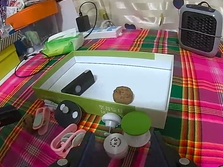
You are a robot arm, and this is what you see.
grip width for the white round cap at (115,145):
2.8 centimeters
